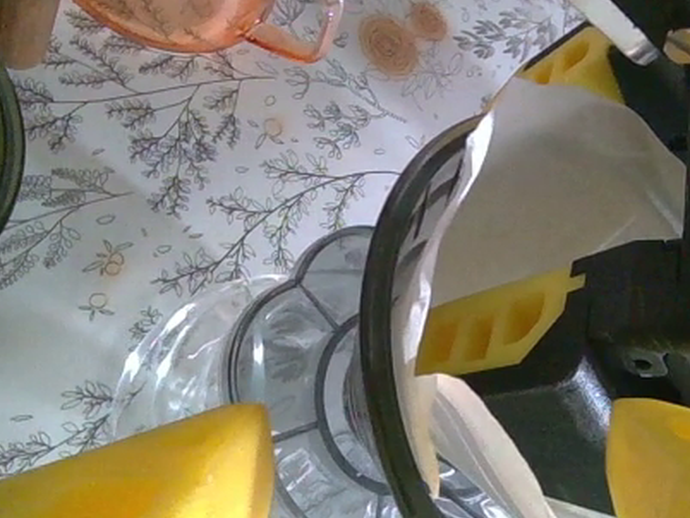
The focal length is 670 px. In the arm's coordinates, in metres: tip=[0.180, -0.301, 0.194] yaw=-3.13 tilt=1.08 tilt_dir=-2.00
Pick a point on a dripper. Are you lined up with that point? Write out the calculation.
Dripper: pixel (326, 462)
Where the gripper would land if it went straight down: (396, 439)
Offset right in the image ≈ 0.027 m (measured in the arm's xy plane; from this camera angle, the point appears left of the landing spot)
Offset up in the image ≈ 0.003 m
Image right, in the arm's axes = (cos(yaw), sin(yaw)) = (cos(-3.13), sin(-3.13)) = (-1.000, -0.012)
Image up, in the arm's axes = (-sin(yaw), cos(yaw)) = (0.012, -1.000)
Move = offset right * image right + offset up * image up = 0.027 * (-1.000, -0.012) + 0.003 * (0.012, -1.000) = (-0.027, -0.003) m
New position = tip + move = (0.180, -0.301) + (-0.027, -0.003) = (0.153, -0.304) m
Distance to move = sqrt((-0.027)^2 + (-0.003)^2) = 0.027 m
Lined up (within 0.02 m)? 0.027 >= 0.02, so no
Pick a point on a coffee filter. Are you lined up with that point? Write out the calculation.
Coffee filter: pixel (555, 204)
Where the gripper would land if it went straight down: (396, 439)
Offset right in the image ≈ 0.043 m
Offset up in the image ≈ 0.052 m
Image right, in the arm's axes = (cos(yaw), sin(yaw)) = (cos(-3.13), sin(-3.13)) = (-1.000, -0.012)
Image up, in the arm's axes = (-sin(yaw), cos(yaw)) = (0.012, -1.000)
Move = offset right * image right + offset up * image up = 0.043 * (-1.000, -0.012) + 0.052 * (0.012, -1.000) = (-0.042, -0.053) m
New position = tip + move = (0.180, -0.301) + (-0.042, -0.053) = (0.138, -0.354) m
Distance to move = sqrt((-0.042)^2 + (-0.053)^2) = 0.068 m
Lined up (within 0.02 m)? 0.068 >= 0.02, so no
